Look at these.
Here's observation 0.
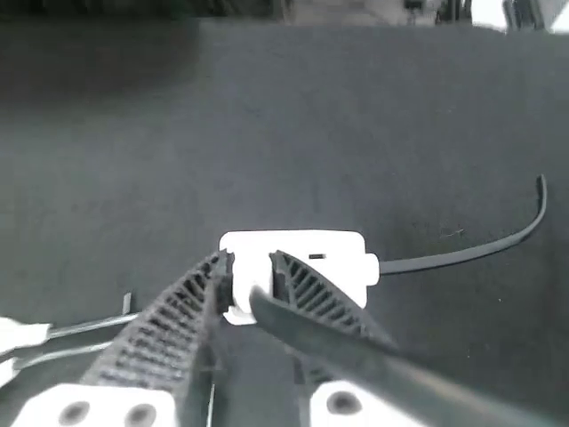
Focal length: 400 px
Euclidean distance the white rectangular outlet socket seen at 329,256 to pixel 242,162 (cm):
14.6
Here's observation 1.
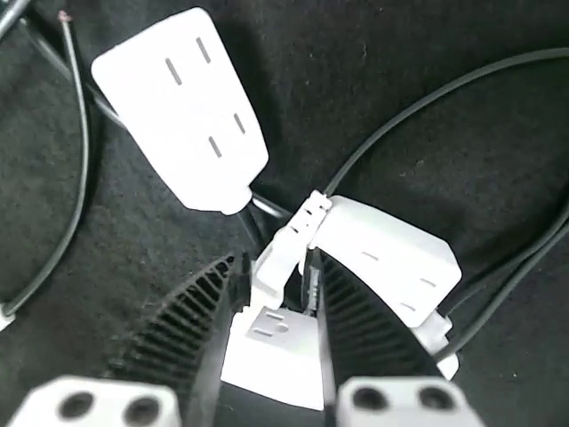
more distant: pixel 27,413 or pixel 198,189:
pixel 198,189
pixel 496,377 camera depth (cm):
18.5
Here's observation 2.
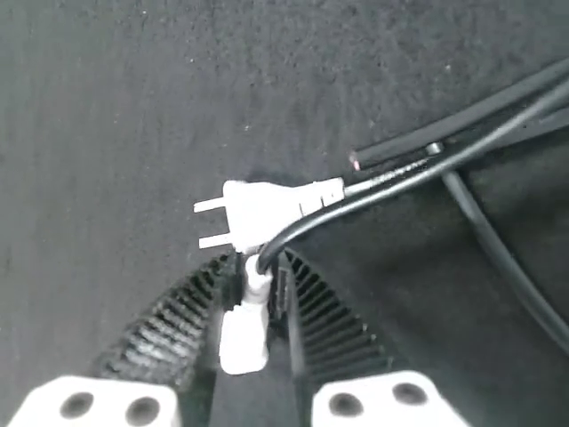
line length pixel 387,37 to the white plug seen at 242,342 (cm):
10.2
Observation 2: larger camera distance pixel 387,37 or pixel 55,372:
pixel 55,372
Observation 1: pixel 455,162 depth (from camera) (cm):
13.6
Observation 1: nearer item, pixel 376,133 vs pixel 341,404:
pixel 341,404
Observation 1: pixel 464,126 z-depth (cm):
13.0
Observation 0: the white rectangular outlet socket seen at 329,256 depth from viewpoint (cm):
13.8
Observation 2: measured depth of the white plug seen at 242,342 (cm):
12.6
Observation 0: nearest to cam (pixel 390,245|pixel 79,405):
pixel 79,405
